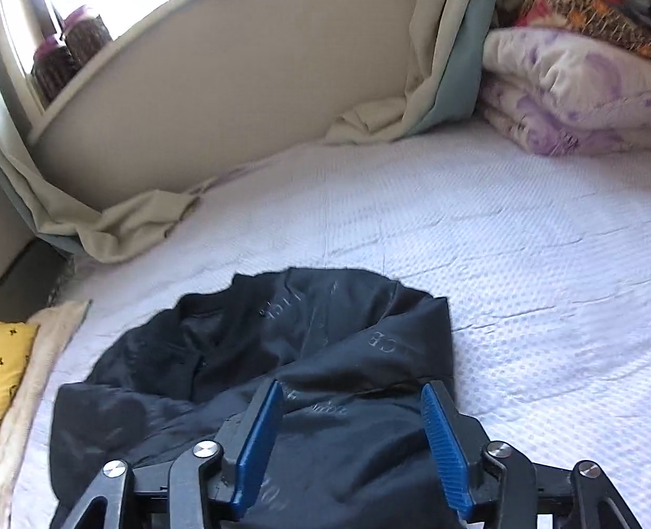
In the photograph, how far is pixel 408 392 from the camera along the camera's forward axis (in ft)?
0.64

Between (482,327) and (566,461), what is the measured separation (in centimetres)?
12.8

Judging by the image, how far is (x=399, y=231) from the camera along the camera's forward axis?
14.83 inches

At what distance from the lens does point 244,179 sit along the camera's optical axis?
0.77 meters

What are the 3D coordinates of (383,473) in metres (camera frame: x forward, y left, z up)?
(0.149, -0.030, -0.113)

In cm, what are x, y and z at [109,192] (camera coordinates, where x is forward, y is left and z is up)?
(85.2, 68.3, 24.8)

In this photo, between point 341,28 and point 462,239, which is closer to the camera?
point 462,239

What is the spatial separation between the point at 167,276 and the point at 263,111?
18.22 inches

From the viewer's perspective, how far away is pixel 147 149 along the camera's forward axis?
78.1 cm

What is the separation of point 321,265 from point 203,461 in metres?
0.33

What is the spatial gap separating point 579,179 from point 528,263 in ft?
0.62

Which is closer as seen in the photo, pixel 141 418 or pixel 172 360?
pixel 141 418

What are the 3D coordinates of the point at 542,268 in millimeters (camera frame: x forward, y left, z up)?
(252, -198, 2)

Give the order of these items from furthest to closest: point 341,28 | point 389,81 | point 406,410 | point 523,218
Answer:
point 389,81, point 341,28, point 523,218, point 406,410

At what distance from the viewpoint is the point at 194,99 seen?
0.71 m

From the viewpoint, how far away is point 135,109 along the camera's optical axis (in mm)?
704

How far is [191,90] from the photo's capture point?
2.276ft

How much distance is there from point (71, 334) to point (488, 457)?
0.86 metres

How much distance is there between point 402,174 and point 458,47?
0.26 metres

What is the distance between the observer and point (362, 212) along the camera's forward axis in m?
0.44

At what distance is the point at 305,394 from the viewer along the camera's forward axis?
8.46 inches

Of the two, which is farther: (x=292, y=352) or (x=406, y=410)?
(x=292, y=352)

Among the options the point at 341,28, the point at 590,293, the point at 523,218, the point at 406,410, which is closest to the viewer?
the point at 406,410
